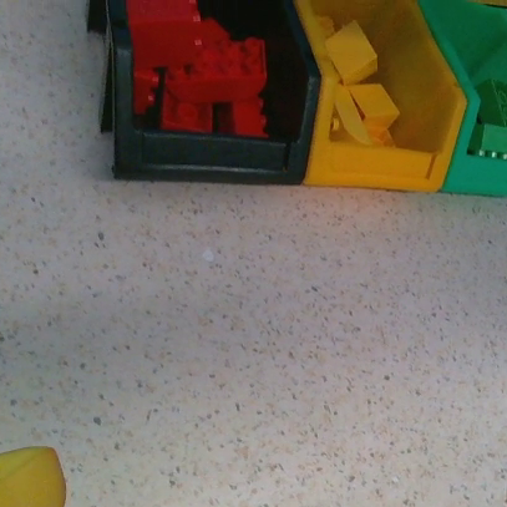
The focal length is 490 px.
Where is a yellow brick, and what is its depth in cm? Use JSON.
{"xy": [354, 56], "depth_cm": 38.4}
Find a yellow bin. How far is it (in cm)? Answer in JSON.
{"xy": [415, 74], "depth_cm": 38.0}
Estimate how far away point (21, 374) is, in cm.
23.2
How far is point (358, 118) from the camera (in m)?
0.36
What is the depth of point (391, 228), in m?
0.38
